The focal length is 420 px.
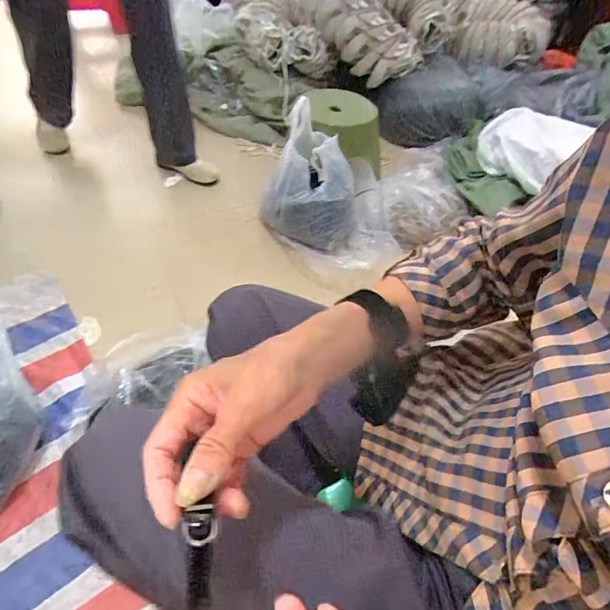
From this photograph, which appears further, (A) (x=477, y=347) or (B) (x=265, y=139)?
(B) (x=265, y=139)

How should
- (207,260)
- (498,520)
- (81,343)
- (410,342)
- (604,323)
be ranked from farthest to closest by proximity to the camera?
(207,260) → (81,343) → (410,342) → (498,520) → (604,323)

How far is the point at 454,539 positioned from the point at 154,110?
1.381m

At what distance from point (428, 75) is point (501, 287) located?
1475 mm

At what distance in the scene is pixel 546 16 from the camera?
1.669 meters

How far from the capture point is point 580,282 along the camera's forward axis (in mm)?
224

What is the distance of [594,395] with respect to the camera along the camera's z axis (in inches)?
7.80

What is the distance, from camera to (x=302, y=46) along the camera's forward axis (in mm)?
1503

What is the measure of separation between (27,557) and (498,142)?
4.802 ft

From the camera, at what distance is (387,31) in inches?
54.75

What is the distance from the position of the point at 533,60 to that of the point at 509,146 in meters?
0.803

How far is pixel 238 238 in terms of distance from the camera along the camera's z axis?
3.979 ft

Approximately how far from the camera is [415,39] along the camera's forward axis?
4.864 feet

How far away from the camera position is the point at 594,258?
21.7cm

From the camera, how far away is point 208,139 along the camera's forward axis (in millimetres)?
1487

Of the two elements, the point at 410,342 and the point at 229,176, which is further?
the point at 229,176

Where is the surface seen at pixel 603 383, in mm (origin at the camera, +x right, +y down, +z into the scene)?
(142, 38, 198)

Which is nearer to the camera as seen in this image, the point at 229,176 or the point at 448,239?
the point at 448,239

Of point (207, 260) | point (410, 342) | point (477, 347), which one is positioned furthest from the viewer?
point (207, 260)

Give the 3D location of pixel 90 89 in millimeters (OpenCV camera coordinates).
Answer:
(-1184, -1188, 2301)

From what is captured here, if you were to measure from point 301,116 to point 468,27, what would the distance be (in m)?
0.997

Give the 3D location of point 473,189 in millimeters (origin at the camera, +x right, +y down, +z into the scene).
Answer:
(494, -338, 1221)

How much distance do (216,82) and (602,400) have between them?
1.675 metres
